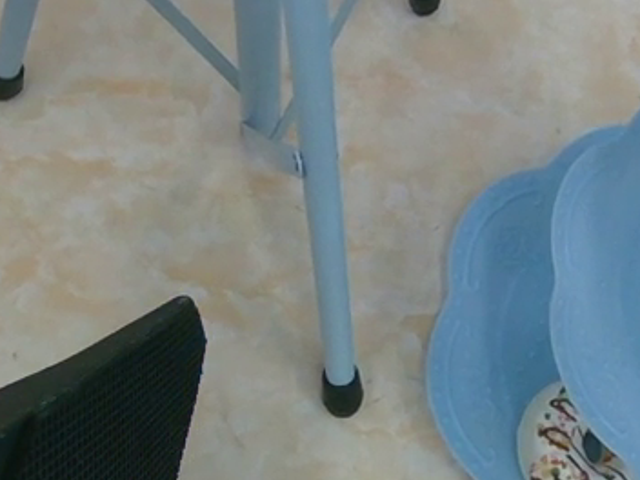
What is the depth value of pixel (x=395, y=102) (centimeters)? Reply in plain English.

The camera is separated from pixel (x=395, y=102) by 45.4 centimeters.

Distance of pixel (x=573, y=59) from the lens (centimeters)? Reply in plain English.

From the lens, pixel (x=573, y=59) is about 47.2 centimeters away.

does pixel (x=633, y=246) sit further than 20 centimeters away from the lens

Yes.

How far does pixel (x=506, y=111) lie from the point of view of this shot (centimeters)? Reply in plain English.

From the viewpoint of this photo, pixel (x=506, y=111) is 45.6 centimeters away.

